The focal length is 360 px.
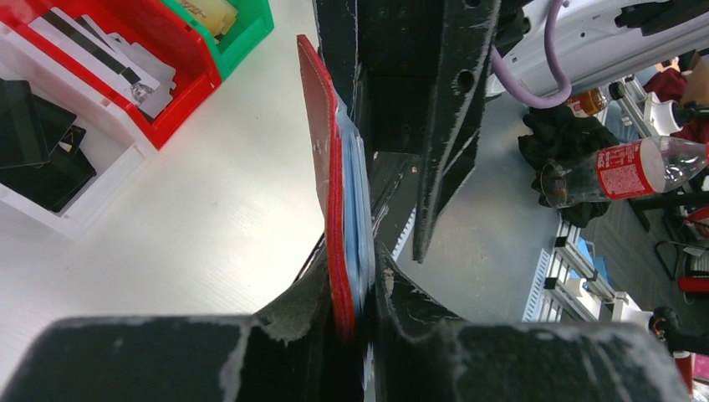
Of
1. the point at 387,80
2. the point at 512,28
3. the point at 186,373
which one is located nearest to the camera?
the point at 186,373

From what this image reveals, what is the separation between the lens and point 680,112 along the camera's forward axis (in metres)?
1.230

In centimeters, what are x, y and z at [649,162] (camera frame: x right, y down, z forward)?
(52.5, -7.1, 64.9)

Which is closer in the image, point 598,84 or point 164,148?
point 164,148

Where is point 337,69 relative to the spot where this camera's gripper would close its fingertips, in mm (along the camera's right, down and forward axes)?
(-9, -81, 20)

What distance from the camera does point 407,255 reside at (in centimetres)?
60.3

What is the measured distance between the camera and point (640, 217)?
334.1 centimetres

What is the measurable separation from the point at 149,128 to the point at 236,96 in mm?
140

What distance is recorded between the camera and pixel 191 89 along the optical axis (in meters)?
0.415

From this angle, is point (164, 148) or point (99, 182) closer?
point (99, 182)

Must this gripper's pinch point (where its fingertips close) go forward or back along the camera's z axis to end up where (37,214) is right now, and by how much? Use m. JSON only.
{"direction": "forward", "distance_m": 0.163}

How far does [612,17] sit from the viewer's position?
41.0 cm

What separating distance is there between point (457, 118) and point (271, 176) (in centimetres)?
37.9

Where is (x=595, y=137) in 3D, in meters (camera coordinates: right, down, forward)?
(0.564, -0.154, 0.858)

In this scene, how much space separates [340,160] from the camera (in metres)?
0.109

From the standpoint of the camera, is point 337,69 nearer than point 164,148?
Yes

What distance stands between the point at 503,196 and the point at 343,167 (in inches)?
28.95

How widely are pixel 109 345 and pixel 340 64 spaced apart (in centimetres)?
15.7

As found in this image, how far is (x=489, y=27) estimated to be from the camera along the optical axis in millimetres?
144

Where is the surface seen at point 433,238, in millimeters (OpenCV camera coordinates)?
(130, 64, 641)

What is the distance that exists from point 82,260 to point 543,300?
0.828 m

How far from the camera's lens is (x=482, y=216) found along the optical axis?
72.4 cm

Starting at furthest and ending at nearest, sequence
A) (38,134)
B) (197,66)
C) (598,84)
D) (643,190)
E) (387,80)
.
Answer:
(598,84) → (643,190) → (197,66) → (38,134) → (387,80)

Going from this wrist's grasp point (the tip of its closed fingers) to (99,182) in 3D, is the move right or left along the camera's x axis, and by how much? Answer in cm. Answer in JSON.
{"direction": "left", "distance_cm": 25.7}

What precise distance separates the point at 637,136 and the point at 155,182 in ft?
5.063

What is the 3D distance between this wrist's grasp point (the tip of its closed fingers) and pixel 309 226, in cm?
37.7

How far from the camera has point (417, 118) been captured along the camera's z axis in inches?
7.96
